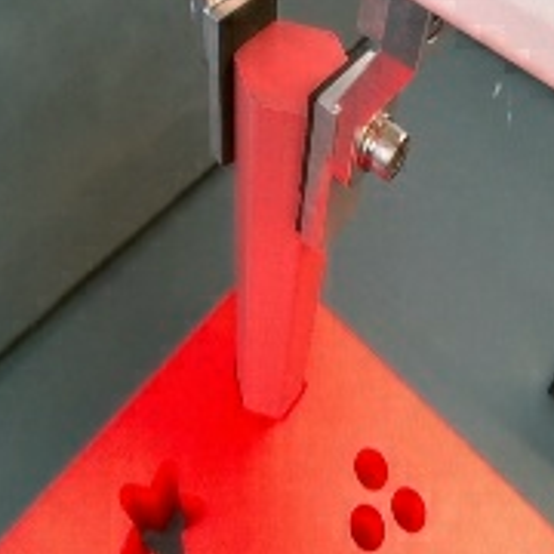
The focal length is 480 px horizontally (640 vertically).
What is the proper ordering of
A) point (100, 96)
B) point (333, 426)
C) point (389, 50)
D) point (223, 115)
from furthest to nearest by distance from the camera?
point (100, 96)
point (333, 426)
point (223, 115)
point (389, 50)

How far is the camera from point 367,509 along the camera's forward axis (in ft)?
0.699

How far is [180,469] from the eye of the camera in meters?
0.213

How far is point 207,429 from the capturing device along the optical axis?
0.731 ft

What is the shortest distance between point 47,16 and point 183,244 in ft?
0.449

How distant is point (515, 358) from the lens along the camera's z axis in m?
0.313

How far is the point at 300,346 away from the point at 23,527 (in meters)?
0.130

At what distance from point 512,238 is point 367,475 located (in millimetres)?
204

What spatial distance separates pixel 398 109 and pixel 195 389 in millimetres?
284

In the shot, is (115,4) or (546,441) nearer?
(546,441)

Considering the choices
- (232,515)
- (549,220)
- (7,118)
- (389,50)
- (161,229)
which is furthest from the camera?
(549,220)

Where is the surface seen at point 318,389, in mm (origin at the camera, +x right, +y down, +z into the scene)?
(20, 41, 236)

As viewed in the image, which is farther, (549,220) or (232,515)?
(549,220)

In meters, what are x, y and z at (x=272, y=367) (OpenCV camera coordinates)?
(-0.002, 0.027, 0.190)

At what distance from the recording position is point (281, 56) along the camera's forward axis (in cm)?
12.7

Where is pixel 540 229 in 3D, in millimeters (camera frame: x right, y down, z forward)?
(195, -27, 367)

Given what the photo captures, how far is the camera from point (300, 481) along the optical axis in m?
0.215

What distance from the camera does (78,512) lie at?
0.658ft

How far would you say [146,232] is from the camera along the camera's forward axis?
0.338 metres

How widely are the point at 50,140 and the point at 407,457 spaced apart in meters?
0.246

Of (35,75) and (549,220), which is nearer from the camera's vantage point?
(35,75)

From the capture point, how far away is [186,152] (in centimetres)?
35.0

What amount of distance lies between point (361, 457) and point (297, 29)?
15.0 cm
